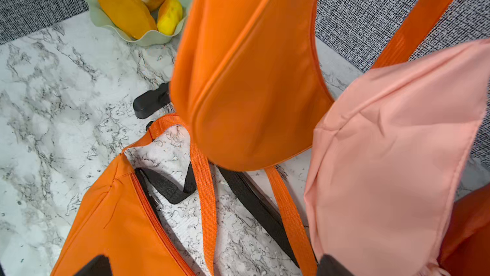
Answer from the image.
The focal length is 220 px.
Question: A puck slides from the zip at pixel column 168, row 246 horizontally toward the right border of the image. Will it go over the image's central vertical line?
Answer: yes

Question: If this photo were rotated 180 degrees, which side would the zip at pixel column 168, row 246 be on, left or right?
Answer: right

